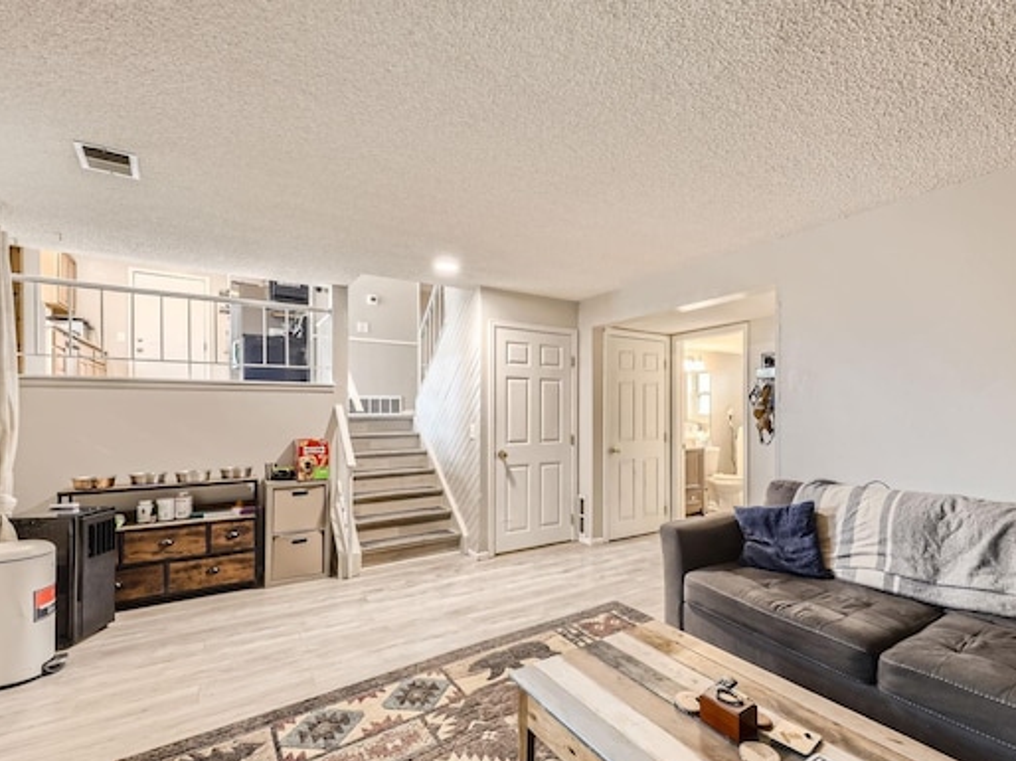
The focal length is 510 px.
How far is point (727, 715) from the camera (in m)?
1.318
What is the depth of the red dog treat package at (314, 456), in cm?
406.6
